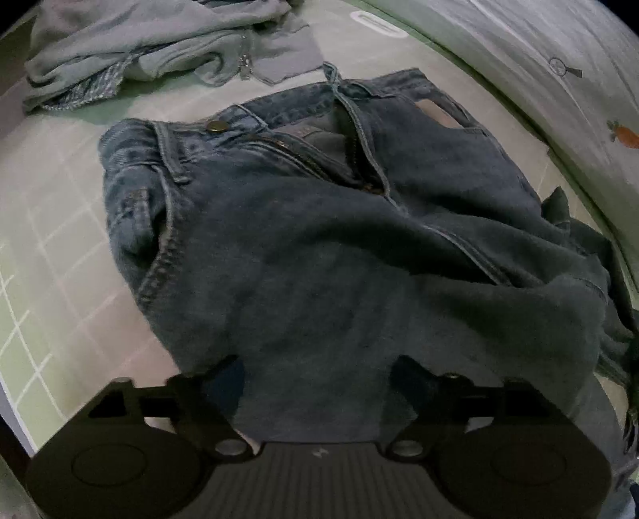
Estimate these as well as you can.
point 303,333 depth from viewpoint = 15.7 cm.
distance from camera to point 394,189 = 19.0 cm.
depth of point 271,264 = 15.7 cm.
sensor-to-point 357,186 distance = 18.6 cm.
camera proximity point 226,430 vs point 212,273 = Point 226,430.
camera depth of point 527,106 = 28.8 cm.
